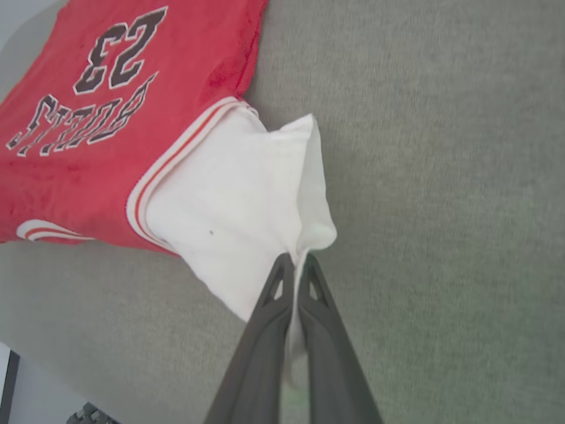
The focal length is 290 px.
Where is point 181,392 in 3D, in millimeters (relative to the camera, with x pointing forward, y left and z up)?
(187, 64, -115)

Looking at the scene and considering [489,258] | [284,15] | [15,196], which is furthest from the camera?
[15,196]

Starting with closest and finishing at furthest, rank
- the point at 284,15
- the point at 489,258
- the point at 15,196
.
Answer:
the point at 489,258 → the point at 284,15 → the point at 15,196

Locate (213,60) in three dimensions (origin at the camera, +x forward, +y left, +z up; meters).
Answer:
(0.196, 0.046, 0.101)

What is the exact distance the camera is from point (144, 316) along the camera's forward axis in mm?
207

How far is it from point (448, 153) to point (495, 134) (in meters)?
0.022

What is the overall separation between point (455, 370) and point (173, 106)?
0.216m

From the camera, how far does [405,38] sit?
16.2 centimetres

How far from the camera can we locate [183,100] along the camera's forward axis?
0.631 ft

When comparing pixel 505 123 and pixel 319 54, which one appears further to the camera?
pixel 319 54

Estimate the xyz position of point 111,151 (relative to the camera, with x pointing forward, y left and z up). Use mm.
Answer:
(209, 121, 43)

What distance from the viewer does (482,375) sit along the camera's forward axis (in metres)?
0.121

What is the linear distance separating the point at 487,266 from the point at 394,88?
10.2 cm

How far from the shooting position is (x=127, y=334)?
0.213m

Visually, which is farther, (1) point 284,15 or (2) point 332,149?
(1) point 284,15

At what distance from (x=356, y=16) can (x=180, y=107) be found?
0.411 ft

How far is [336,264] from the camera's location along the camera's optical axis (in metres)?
0.154

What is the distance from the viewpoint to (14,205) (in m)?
0.240

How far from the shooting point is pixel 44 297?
0.874ft

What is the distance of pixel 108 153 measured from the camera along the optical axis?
209mm

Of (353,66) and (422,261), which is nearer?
(422,261)

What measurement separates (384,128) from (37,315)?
33.4 centimetres

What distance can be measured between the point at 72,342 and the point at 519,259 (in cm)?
31.2
